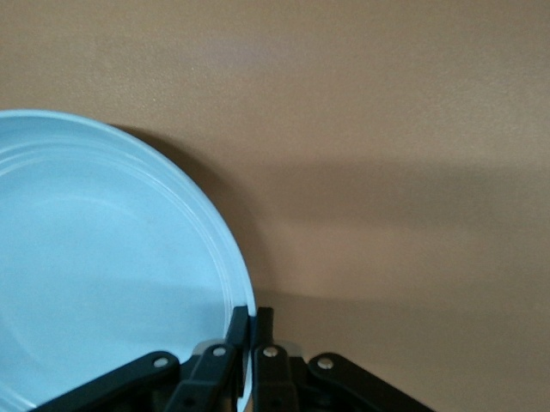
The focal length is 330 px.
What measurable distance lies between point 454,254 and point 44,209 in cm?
20.6

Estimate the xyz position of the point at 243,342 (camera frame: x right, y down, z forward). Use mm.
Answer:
(-13, 54, 131)

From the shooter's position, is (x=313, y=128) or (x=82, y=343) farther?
(x=82, y=343)

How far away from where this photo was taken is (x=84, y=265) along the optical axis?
169 millimetres

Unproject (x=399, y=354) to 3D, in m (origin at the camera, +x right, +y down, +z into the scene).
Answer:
(0.067, 0.081, 0.181)

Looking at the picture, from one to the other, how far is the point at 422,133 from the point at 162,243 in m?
0.14

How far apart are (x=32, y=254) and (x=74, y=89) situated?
8.6cm

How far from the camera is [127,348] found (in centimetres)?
17.9

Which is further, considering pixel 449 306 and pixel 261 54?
pixel 449 306

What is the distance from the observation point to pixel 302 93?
0.509 ft

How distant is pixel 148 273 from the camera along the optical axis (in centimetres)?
16.8

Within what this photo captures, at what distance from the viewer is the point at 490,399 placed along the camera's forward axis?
0.604ft

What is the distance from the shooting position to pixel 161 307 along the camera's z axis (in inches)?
6.79

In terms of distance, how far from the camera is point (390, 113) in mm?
155

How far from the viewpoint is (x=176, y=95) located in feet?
0.52

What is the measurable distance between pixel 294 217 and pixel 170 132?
7.4 centimetres

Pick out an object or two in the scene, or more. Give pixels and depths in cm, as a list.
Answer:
- sky blue plate [104, 265]: 16.9 cm
